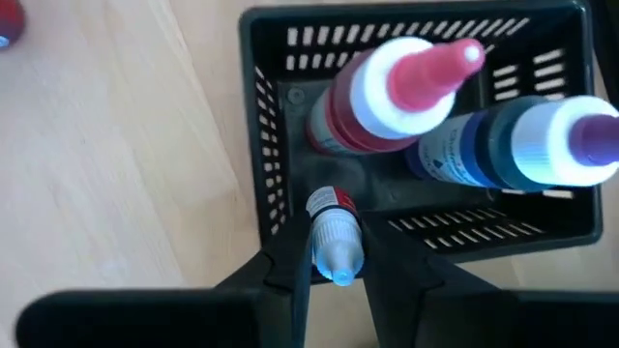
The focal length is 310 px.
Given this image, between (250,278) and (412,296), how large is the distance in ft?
0.108

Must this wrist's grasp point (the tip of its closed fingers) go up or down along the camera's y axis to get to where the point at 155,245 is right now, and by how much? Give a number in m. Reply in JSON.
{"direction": "down", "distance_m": 0.022}

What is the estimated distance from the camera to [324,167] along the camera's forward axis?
0.594 feet

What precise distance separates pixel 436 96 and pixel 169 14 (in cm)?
15.8

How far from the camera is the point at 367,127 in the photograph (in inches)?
3.80

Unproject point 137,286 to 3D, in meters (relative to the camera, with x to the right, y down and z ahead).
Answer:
(-0.095, 0.063, 0.173)

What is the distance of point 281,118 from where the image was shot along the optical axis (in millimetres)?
177

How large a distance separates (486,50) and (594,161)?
10.7 centimetres

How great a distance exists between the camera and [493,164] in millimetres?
112

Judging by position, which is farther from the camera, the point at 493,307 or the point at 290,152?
the point at 290,152

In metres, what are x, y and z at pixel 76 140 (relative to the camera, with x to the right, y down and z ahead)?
(-0.125, -0.017, 0.168)

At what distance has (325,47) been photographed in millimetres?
149

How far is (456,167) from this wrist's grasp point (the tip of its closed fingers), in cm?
6.3

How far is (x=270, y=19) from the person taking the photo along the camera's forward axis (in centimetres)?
12.5

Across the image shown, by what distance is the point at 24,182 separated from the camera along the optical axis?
165 mm

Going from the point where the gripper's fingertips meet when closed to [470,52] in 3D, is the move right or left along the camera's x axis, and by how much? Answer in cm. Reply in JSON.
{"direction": "right", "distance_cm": 2.5}

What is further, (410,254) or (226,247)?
(226,247)

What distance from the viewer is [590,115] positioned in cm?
9.1

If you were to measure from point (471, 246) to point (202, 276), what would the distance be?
14.1 cm

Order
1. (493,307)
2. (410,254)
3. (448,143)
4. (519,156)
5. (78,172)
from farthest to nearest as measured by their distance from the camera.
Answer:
(78,172)
(448,143)
(519,156)
(410,254)
(493,307)

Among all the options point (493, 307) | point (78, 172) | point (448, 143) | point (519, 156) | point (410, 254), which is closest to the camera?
point (493, 307)

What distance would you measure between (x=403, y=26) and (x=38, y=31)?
0.612 ft

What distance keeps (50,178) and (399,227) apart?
0.619 ft

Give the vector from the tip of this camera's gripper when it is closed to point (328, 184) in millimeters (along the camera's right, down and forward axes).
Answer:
(1, -12, 73)

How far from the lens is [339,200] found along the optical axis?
0.109 meters

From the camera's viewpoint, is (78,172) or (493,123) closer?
(493,123)

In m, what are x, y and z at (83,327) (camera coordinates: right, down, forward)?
(-0.026, 0.018, 0.035)
